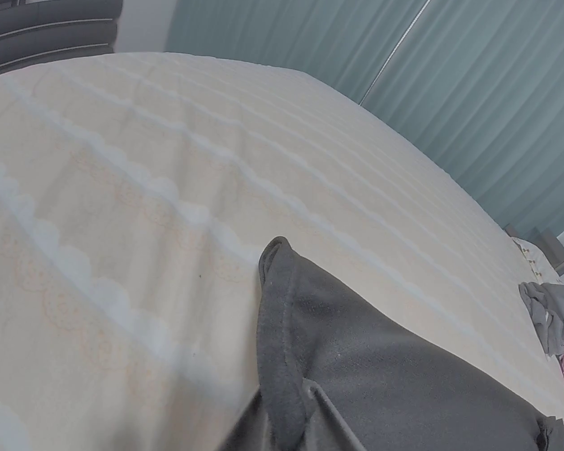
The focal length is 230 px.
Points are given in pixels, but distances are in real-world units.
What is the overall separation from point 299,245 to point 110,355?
13.5 centimetres

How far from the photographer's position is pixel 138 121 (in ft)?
0.65

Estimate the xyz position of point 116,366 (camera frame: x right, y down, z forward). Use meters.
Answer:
(-0.069, 0.055, 0.072)

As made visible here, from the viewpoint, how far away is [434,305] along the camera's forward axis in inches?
7.69

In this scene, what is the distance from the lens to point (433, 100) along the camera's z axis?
1.14 m

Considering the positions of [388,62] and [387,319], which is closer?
[387,319]

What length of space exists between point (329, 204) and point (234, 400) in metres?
0.19

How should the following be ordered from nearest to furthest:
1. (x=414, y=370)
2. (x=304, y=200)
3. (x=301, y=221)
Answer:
(x=414, y=370) < (x=301, y=221) < (x=304, y=200)

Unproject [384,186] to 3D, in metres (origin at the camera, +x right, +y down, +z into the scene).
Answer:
(0.158, -0.064, 0.346)

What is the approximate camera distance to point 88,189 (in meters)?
0.12

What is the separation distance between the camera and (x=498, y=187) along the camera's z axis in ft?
3.81

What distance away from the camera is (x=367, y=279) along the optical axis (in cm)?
17.9

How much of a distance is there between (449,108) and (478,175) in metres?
0.45

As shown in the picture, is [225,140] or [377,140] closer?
[225,140]

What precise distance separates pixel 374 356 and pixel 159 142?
0.23m

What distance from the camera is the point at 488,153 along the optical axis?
1.11 meters

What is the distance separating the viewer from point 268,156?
247 millimetres

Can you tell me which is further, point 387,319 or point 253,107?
point 253,107

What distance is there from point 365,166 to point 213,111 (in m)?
0.24

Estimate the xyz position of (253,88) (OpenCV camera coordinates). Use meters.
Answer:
(-0.056, -0.272, 0.435)

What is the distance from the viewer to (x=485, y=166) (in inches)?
45.50

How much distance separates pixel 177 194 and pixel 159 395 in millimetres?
122

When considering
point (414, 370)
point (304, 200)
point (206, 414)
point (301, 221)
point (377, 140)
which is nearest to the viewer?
point (206, 414)
